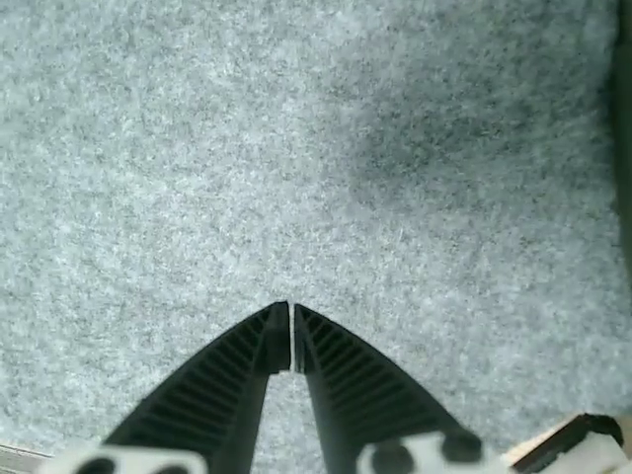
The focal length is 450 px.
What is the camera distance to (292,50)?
5.41 inches

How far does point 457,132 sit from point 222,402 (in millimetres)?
109

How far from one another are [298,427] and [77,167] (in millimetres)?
132

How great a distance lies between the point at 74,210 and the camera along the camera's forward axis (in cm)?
15.9

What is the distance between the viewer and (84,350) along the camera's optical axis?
18.1 cm

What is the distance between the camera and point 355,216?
0.521 ft

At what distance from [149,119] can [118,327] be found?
83 millimetres

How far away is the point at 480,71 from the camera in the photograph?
138mm

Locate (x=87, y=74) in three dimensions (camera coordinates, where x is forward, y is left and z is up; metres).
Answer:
(0.140, 0.068, 0.049)

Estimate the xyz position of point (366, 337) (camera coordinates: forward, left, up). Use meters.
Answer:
(0.172, -0.023, -0.040)

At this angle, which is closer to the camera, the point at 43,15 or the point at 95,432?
the point at 43,15

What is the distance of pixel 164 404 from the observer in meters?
0.090

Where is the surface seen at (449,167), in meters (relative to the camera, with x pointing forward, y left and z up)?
(0.152, -0.048, 0.022)

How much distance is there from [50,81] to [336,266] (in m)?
0.112

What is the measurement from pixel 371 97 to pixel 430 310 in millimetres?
80

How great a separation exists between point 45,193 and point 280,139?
8.4 cm

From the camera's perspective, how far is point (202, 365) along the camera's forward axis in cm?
10.2

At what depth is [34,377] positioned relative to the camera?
0.185 metres

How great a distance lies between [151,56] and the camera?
138 mm
